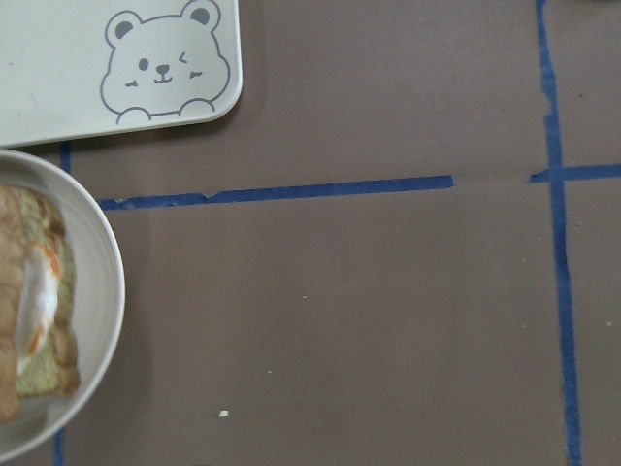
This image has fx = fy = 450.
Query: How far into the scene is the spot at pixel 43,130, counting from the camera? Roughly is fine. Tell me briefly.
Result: It's 396 mm away.
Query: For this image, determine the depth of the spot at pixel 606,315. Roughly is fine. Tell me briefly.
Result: About 316 mm.
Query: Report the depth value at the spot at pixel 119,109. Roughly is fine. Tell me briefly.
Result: Close to 386 mm.
